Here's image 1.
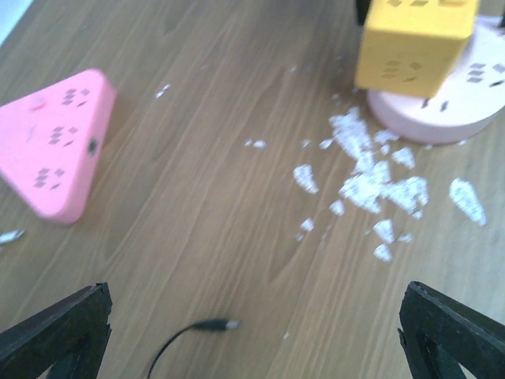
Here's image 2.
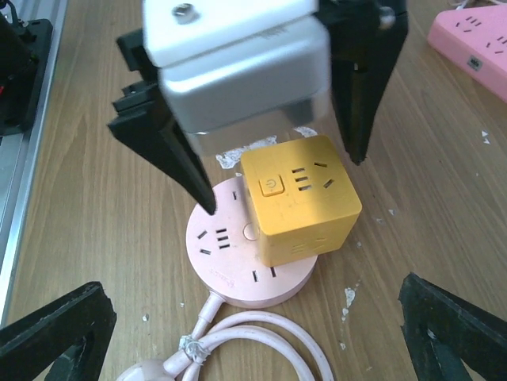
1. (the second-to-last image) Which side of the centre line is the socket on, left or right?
Left
